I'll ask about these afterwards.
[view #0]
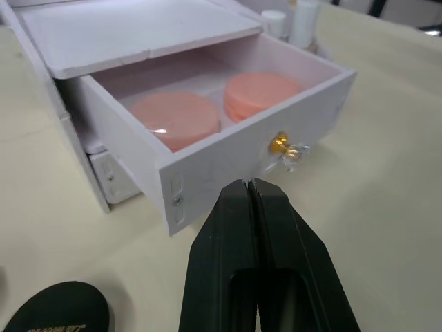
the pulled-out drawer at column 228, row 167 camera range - 13 cm
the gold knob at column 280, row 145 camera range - 15 cm
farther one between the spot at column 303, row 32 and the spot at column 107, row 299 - The spot at column 303, row 32
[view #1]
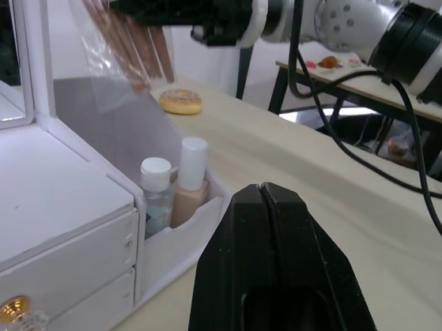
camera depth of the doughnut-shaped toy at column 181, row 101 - 62 cm
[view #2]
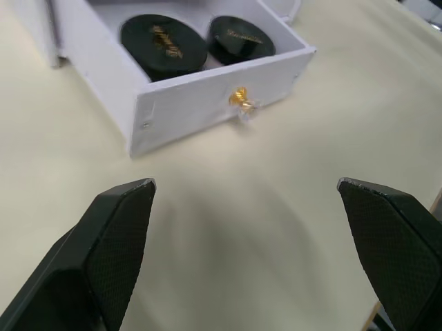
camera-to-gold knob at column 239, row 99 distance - 17 cm
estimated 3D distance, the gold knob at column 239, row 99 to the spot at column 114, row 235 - 12 cm
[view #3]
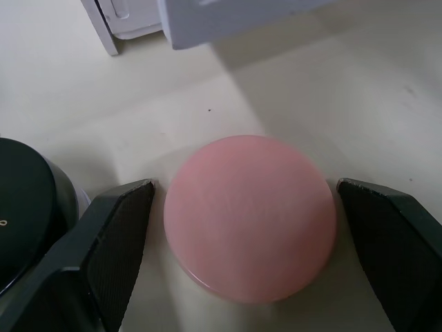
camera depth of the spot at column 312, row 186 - 9 cm
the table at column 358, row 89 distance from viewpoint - 12 cm
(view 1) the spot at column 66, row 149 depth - 23 cm
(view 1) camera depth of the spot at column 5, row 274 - 14 cm
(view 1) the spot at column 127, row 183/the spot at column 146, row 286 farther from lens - The spot at column 146, row 286
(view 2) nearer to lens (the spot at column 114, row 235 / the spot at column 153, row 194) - The spot at column 114, row 235
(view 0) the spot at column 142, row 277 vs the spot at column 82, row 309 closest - The spot at column 82, row 309
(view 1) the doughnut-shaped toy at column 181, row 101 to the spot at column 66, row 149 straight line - 41 cm
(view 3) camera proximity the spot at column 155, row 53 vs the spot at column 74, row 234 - The spot at column 74, row 234
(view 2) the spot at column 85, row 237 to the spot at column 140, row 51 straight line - 11 cm
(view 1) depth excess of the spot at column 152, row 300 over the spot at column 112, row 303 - 5 cm
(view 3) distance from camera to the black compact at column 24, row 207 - 7 cm
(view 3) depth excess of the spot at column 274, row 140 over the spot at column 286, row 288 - 2 cm
